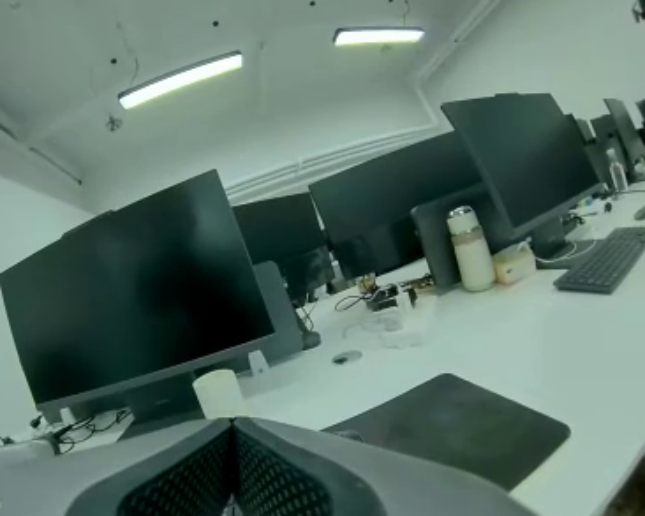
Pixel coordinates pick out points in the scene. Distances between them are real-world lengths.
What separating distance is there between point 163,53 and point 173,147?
1.223 metres

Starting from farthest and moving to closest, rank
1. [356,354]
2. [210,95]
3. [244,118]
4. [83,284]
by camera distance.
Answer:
1. [244,118]
2. [210,95]
3. [356,354]
4. [83,284]

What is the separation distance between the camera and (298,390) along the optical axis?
0.463 m

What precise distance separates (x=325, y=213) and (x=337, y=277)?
0.889 feet

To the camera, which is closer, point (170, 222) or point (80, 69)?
point (170, 222)

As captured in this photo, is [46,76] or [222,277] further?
[46,76]

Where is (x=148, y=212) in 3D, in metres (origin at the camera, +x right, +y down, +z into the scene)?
(-0.292, -0.088, 0.392)

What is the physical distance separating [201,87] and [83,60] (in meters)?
1.360

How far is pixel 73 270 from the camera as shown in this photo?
1.124ft

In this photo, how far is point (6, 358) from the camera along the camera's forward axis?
781 mm

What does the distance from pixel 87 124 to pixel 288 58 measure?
252.2cm

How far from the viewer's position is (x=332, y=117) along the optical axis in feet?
11.800

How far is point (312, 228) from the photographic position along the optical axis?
1034 mm

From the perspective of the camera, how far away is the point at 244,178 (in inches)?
124.33

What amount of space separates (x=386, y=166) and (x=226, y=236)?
73.4 cm

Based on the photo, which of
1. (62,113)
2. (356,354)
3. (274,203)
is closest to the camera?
(356,354)

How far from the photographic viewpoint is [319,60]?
3.207m

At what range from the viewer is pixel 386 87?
389.5cm

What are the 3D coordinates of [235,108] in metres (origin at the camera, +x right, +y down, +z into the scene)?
(-1.052, -2.061, 3.280)

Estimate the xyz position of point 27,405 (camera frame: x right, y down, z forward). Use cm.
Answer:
(-169.8, 88.8, 78.8)

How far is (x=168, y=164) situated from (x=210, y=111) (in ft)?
2.963

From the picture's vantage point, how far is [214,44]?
90.88 inches

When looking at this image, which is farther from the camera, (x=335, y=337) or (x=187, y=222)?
(x=335, y=337)
